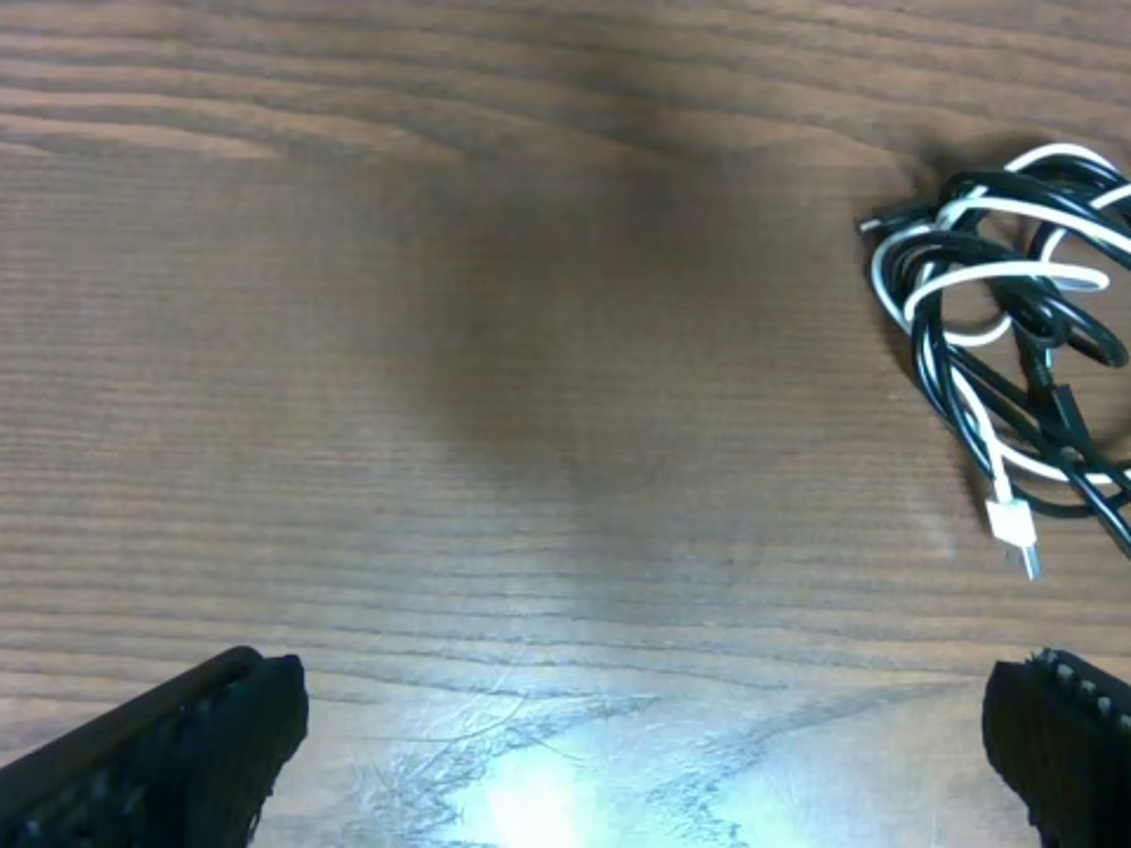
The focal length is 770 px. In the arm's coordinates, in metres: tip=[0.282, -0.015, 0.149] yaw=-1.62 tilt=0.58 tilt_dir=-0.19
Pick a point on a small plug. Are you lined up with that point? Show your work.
Small plug: at (1014, 531)
Where the gripper would land: (605, 582)
Gap right in the picture ~ 0.125 m
Gap up in the picture ~ 0.017 m
Picture right, in the arm's axes = (cos(yaw), sin(yaw)) = (cos(-1.62), sin(-1.62)) = (-0.049, -0.999)
Picture up, in the arm's axes = (-sin(yaw), cos(yaw)) = (0.999, -0.049)
Move = gap right * picture right + gap up * picture up = 0.125 * (-0.049, -0.999) + 0.017 * (0.999, -0.049) = (0.011, -0.126) m
New position = tip + move = (0.282, -0.015) + (0.011, -0.126) = (0.293, -0.141) m
Distance to move = sqrt(0.011**2 + (-0.126)**2) = 0.126 m
Lined up (within 0.02 m)? 0.126 >= 0.02, so no
